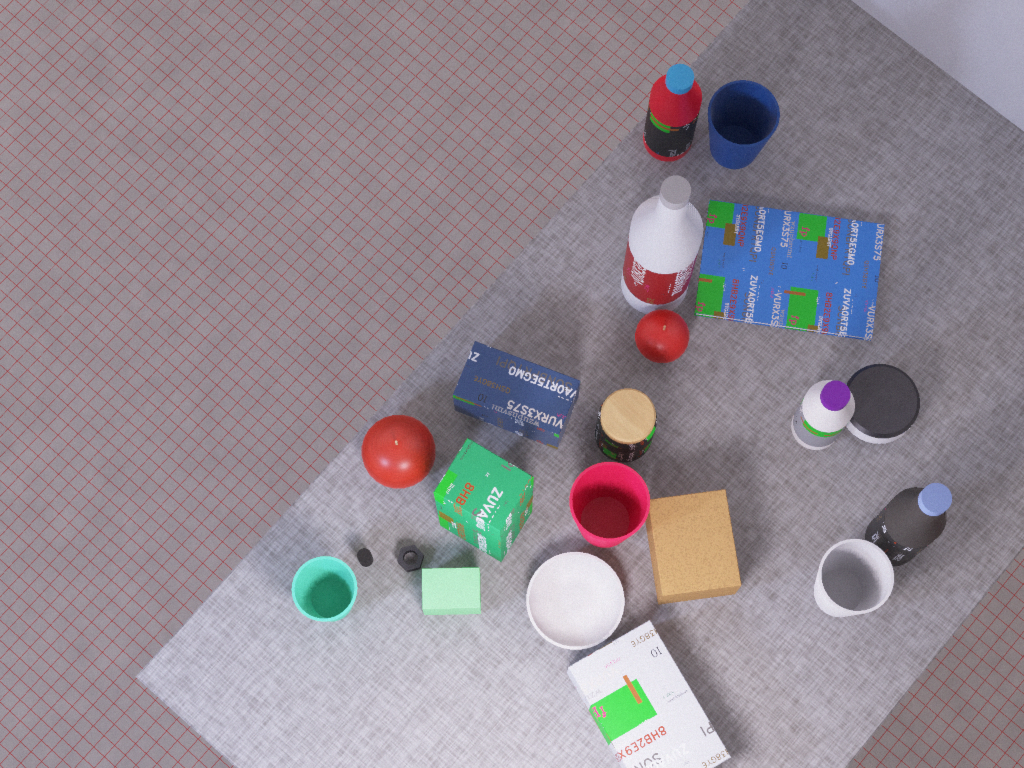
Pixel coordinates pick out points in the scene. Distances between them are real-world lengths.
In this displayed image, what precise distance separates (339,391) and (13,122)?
0.696 m

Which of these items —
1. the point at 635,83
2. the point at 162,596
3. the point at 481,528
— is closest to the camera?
the point at 481,528

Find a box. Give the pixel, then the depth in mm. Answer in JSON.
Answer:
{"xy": [516, 395], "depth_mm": 2074}

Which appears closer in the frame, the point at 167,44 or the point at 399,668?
the point at 399,668

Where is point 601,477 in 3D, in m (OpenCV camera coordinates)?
(0.096, 0.100, 2.053)

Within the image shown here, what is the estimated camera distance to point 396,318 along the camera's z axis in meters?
2.998

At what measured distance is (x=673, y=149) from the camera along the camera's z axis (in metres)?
2.185

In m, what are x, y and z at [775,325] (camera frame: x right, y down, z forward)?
(0.298, -0.066, 2.168)

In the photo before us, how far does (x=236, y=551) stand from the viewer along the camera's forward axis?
290.4 cm

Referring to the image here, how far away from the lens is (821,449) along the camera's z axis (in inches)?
83.99

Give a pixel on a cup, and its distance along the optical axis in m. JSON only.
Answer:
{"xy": [609, 503], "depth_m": 2.114}

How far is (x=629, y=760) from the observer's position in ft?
6.519

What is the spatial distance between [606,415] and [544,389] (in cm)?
7.8

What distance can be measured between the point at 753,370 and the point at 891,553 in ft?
0.864

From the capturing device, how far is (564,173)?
10.036ft

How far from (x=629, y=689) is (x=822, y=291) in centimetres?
50.9

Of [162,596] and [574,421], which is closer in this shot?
[574,421]

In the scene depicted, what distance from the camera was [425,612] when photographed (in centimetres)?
206.7

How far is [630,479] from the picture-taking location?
6.675 ft
